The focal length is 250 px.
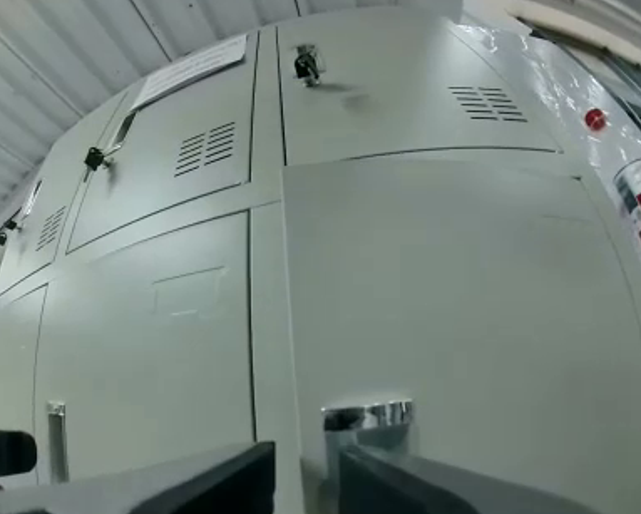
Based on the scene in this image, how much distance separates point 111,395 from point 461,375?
0.256m

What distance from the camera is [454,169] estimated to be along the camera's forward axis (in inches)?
7.57

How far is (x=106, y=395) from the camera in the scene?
0.479 ft

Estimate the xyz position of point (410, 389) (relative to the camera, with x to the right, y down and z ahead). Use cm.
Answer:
(5.2, 7.1, 12.3)

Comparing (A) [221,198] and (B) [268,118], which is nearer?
(A) [221,198]

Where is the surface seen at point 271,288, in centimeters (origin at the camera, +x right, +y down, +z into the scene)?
(-3.2, 2.0, 16.6)

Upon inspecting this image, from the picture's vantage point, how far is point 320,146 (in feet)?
0.732

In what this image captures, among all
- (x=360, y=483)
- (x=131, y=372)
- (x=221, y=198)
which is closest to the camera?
(x=360, y=483)

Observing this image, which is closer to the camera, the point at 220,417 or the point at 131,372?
the point at 220,417

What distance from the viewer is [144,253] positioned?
203 millimetres

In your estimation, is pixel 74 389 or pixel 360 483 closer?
pixel 360 483

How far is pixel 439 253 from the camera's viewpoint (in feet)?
0.527

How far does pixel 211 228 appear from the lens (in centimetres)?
20.0

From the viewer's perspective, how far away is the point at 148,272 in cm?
19.3

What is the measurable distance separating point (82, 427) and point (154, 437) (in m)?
0.095

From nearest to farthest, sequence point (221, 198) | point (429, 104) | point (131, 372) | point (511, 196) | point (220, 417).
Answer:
point (220, 417) → point (131, 372) → point (511, 196) → point (221, 198) → point (429, 104)

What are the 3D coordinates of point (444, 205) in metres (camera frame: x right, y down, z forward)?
(0.087, -0.040, 0.178)

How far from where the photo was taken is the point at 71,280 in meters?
0.215

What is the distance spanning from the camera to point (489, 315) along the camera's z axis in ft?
0.448

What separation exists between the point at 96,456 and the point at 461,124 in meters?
0.431

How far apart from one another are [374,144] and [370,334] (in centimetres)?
15.8

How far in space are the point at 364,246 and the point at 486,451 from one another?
14.4 cm

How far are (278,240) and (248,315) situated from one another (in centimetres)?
5.8
